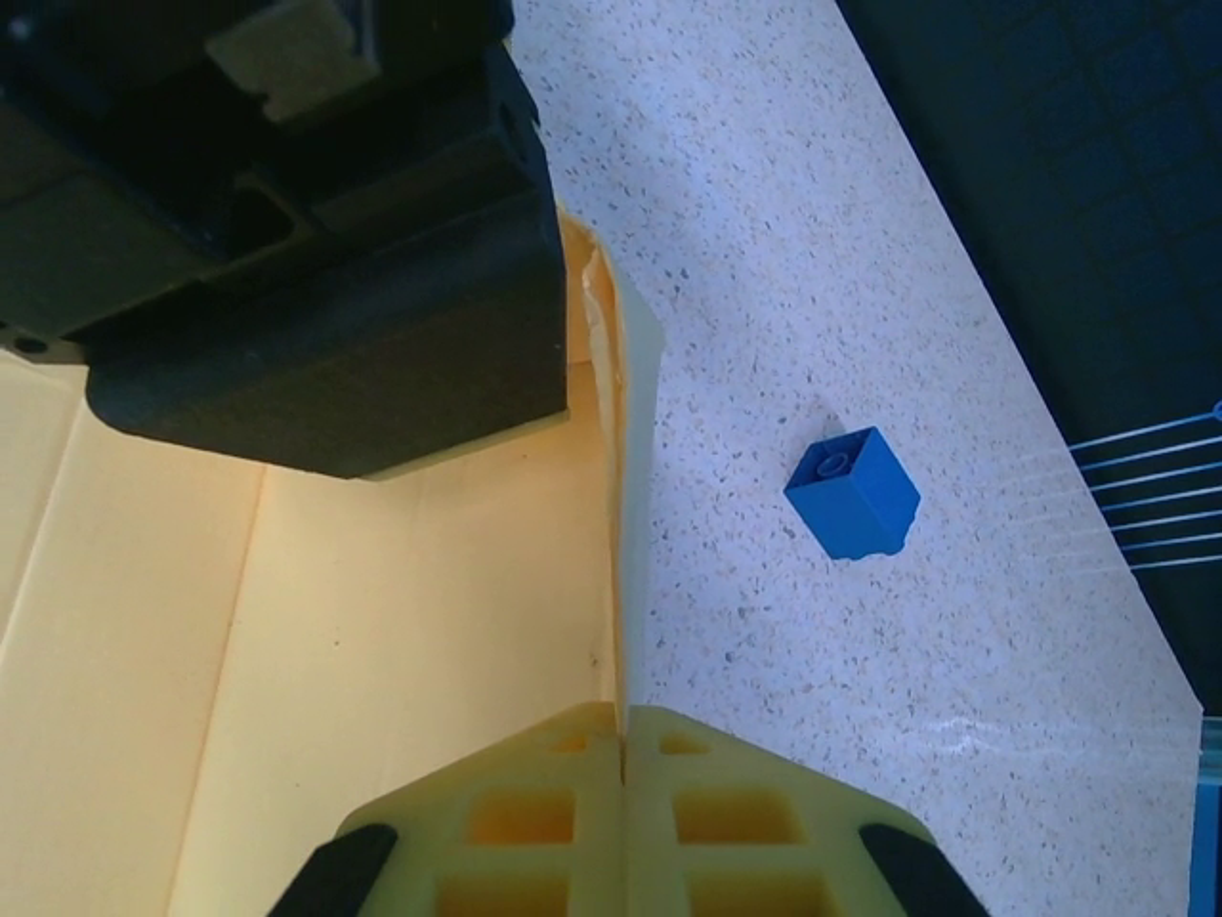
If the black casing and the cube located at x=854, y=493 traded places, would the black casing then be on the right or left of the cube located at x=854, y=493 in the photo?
right
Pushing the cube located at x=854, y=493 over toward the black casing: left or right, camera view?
left
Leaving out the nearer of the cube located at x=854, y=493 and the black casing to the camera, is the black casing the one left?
no
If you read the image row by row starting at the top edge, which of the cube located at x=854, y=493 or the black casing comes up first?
the black casing
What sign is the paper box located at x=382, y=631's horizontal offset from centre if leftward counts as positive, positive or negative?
positive
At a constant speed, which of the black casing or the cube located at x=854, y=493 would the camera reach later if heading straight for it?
the cube
